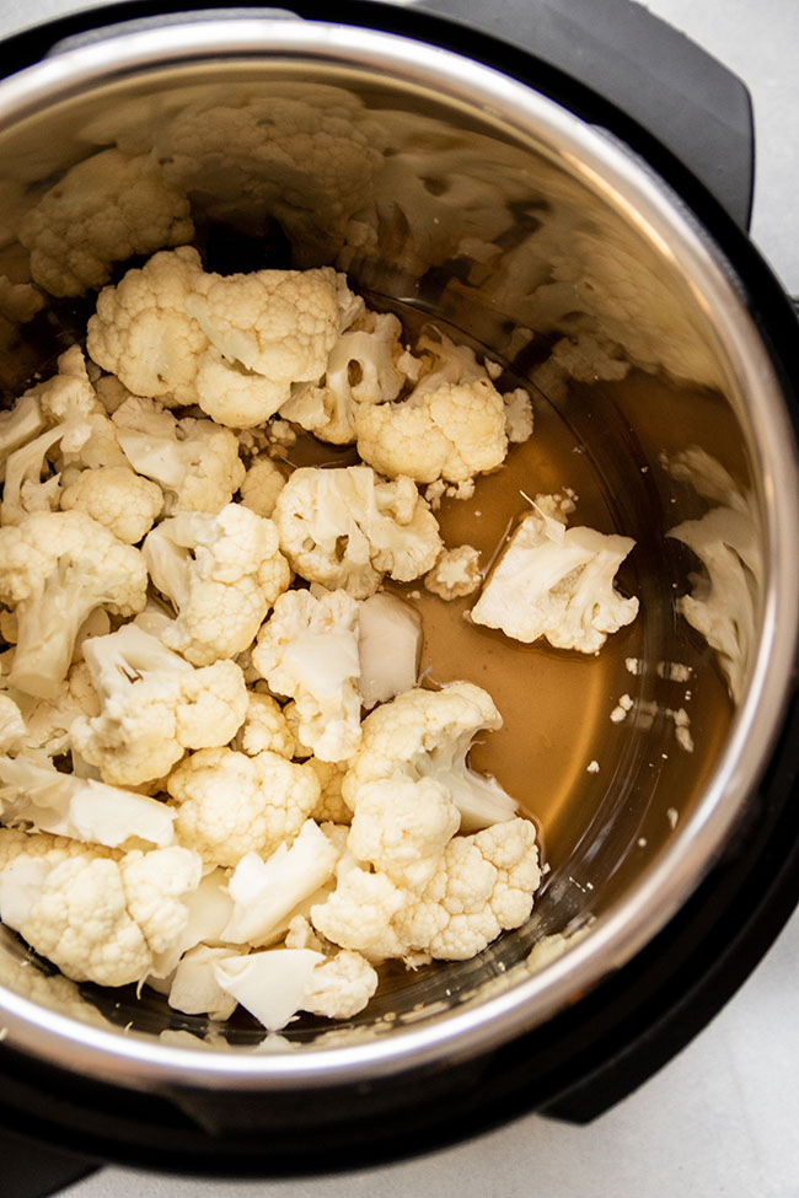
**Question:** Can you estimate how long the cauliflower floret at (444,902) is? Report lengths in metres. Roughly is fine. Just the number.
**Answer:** 0.06

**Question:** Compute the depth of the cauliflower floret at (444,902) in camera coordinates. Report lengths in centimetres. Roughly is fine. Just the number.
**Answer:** 38

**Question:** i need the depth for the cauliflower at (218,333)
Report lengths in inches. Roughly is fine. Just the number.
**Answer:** 15

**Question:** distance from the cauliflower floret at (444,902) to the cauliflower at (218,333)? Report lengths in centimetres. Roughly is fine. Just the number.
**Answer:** 16

